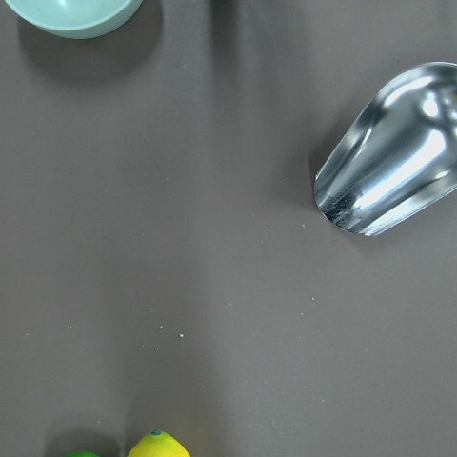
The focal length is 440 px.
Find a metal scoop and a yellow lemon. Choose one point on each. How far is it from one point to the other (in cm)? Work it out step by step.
Metal scoop: at (421, 138), depth ≈ 35.5 cm
Yellow lemon: at (158, 443), depth ≈ 35.7 cm
Offset across the image ≈ 32.5 cm
Depth offset = 35.7 - 35.5 = 0.2 cm
Straight-line distance = √(offset across the image² + depth offset²) = √(32.5² + 0.2²) = 32.5 cm
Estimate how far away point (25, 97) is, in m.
0.410
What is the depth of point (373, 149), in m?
0.357
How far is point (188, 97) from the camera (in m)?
0.397
